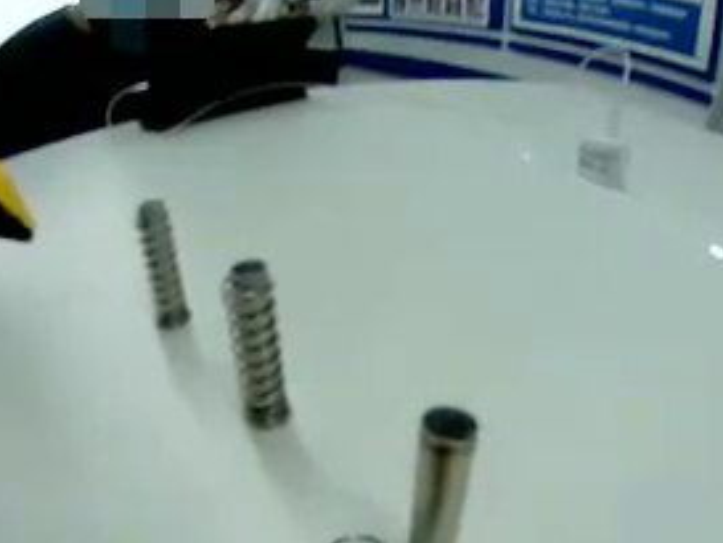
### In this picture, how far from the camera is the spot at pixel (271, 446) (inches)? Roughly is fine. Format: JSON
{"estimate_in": 7}

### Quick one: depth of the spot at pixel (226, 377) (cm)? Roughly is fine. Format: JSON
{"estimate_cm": 21}

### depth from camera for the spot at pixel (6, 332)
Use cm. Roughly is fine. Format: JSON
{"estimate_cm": 24}

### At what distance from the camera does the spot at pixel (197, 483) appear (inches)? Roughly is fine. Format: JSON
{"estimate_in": 6}

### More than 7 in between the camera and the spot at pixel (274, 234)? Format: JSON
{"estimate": true}

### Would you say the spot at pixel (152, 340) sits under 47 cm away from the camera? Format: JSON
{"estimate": true}

